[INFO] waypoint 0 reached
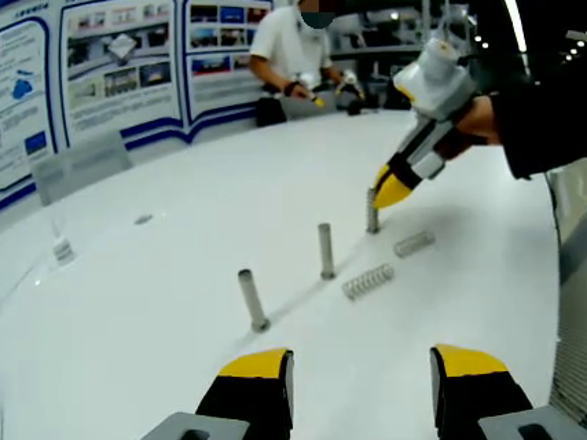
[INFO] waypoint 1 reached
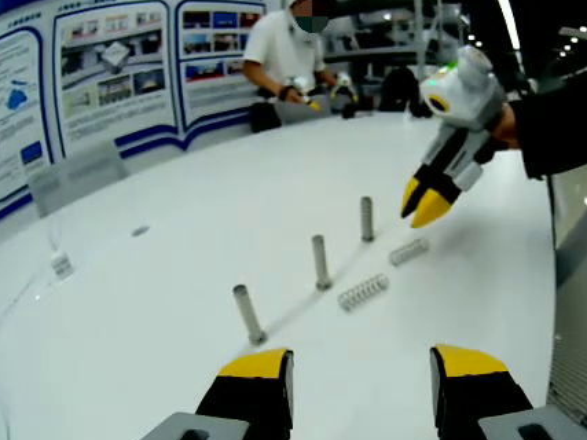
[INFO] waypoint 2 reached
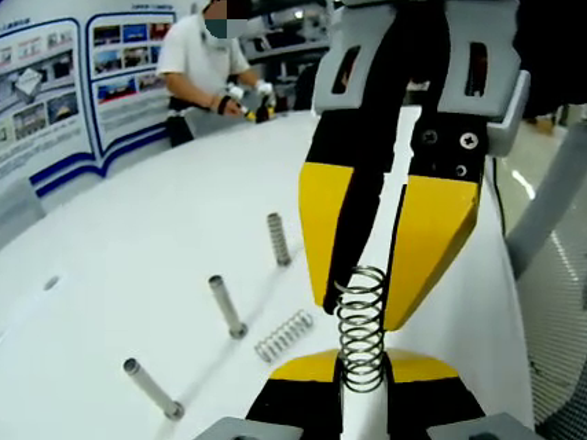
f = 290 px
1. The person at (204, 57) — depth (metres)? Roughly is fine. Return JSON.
{"value_m": 1.2}
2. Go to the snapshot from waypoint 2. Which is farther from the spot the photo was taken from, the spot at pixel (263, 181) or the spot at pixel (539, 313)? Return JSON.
{"value": "spot at pixel (263, 181)"}
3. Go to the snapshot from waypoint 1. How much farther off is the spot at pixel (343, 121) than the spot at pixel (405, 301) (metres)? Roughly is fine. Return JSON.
{"value_m": 1.1}
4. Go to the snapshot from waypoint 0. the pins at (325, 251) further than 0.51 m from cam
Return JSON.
{"value": false}
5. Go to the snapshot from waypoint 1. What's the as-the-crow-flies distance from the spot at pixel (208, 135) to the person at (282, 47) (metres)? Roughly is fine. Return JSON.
{"value_m": 1.2}
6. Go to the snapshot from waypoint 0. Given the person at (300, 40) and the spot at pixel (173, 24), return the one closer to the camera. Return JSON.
{"value": "person at (300, 40)"}
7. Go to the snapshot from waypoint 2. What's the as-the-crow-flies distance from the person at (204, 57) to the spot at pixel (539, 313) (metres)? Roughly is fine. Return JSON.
{"value_m": 1.5}
